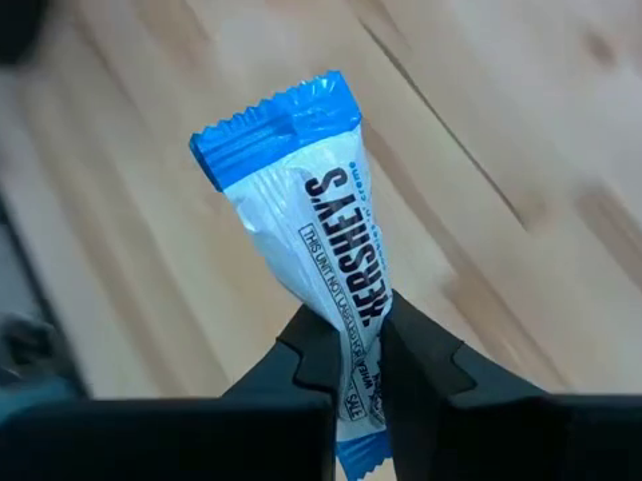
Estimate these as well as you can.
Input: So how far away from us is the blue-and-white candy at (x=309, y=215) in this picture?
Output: Somewhere near 0.081 meters.
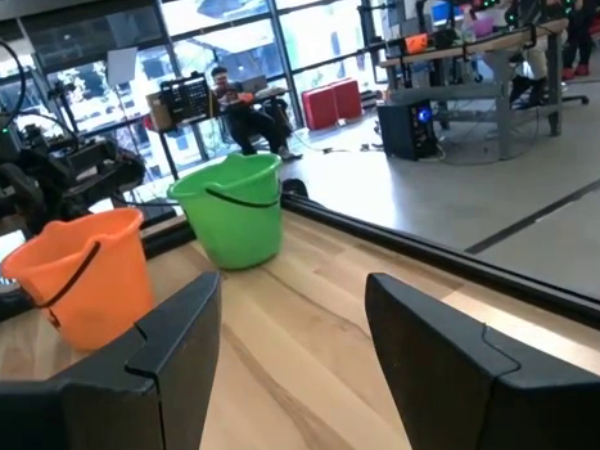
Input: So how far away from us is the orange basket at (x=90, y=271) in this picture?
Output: Somewhere near 0.431 meters.
